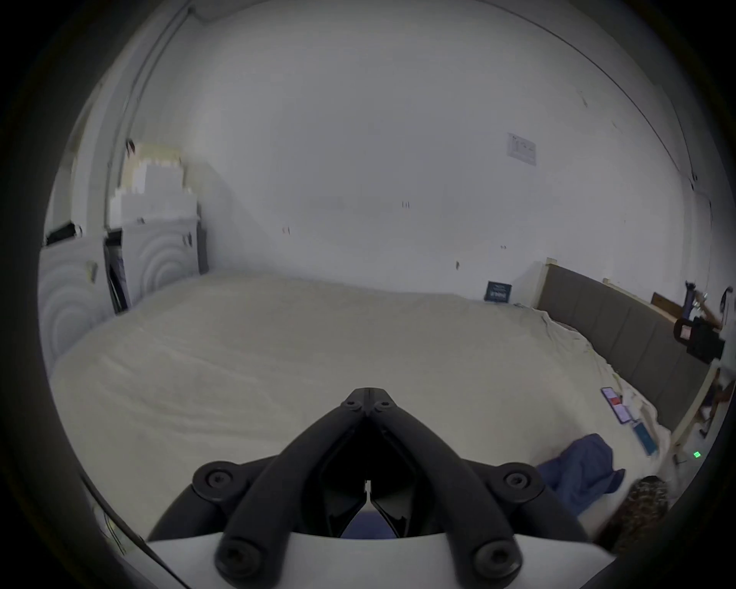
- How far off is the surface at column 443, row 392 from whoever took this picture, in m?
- I'd estimate 0.447 meters.
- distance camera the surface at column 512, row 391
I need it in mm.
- 446 millimeters from the camera.
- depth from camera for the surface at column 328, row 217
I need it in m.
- Maybe 1.103 meters.
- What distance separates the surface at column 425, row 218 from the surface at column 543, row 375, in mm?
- It comes to 902 millimeters.
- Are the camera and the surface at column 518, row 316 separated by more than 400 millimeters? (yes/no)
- Yes.
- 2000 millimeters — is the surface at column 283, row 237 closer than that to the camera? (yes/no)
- Yes.
